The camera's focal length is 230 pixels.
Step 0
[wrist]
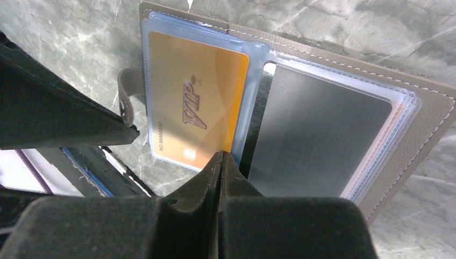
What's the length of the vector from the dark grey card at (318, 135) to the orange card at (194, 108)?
about 70 millimeters
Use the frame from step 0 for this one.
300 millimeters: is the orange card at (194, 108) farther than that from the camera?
no
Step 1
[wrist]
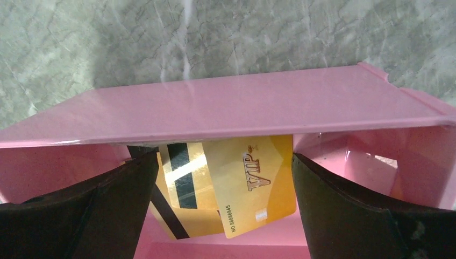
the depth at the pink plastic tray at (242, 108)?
about 91 millimeters
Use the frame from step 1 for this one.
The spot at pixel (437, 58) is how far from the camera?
about 118 millimeters
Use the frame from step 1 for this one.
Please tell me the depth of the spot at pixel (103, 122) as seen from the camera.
about 94 millimeters
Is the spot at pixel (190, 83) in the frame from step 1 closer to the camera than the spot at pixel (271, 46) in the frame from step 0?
no
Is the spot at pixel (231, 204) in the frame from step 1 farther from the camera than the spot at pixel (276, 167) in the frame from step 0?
yes
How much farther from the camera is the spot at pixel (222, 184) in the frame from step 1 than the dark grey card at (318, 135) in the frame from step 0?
35 millimeters
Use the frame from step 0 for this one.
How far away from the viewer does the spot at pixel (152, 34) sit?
about 122 millimeters
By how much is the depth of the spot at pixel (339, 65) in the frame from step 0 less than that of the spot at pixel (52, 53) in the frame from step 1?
43 millimeters
